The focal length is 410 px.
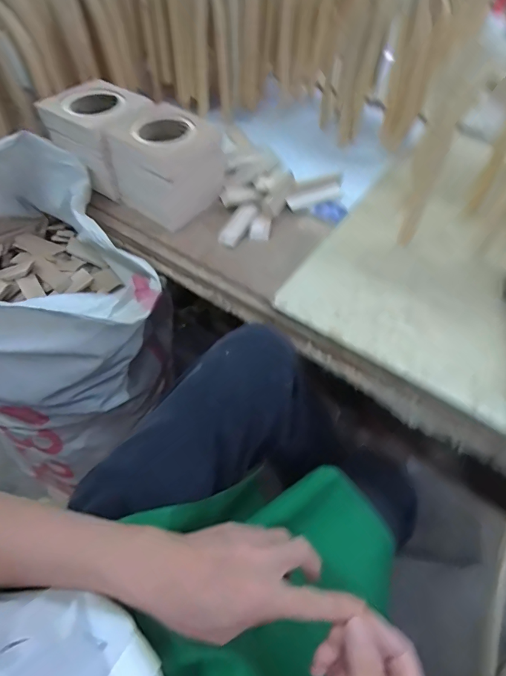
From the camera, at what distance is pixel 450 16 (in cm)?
61.0

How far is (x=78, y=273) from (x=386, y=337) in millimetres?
533

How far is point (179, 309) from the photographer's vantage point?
1.152 m

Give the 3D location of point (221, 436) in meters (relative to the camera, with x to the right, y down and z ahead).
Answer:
(-0.030, 0.093, 0.400)

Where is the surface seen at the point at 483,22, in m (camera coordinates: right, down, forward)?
(0.540, -0.737, 0.908)

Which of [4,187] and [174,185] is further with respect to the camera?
[4,187]

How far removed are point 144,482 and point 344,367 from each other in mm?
283

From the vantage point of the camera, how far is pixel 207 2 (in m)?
0.662

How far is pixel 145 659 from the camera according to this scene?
28.5cm

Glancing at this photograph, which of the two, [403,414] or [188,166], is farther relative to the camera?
[188,166]

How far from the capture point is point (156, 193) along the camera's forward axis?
23.98 inches

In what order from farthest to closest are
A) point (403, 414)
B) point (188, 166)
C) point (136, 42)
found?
point (136, 42)
point (188, 166)
point (403, 414)

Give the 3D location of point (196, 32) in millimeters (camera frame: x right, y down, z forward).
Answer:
(-102, -546, 699)

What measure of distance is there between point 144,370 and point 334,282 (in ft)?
1.311

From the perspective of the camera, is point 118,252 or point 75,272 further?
point 75,272

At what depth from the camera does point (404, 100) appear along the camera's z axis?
0.675 m

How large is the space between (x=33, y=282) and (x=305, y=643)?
2.131 ft

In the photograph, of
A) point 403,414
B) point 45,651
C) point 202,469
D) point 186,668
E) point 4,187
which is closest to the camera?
point 45,651

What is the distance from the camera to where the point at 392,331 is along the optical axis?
522 mm

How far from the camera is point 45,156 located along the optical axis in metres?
0.654

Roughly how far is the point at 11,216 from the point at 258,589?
0.748 m

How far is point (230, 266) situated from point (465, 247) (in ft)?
1.110

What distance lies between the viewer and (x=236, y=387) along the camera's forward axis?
1.354 ft
